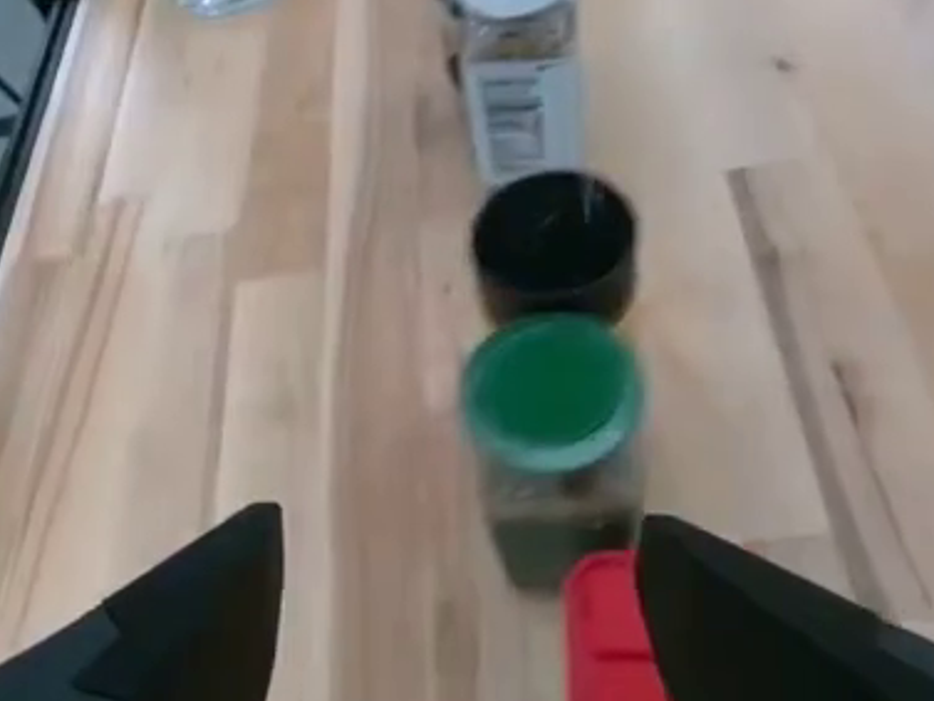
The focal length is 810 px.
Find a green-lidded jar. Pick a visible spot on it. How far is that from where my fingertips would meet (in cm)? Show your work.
Where the fingertips would meet: pixel (468, 545), depth ≈ 10.9 cm
Green-lidded jar: pixel (553, 387), depth ≈ 19.3 cm
Forward = object depth − fingertip depth = 19.3 − 10.9 = 8.4 cm
Right of the fingertips ≈ 2.8 cm
Down from the fingertips ≈ -2.3 cm
Distance = √(forward² + right² + down²) = √(8.4² + 2.8² + (-2.3)²) = 9.1 cm
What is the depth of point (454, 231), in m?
0.365
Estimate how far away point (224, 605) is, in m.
0.077
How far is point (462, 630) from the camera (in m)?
0.277
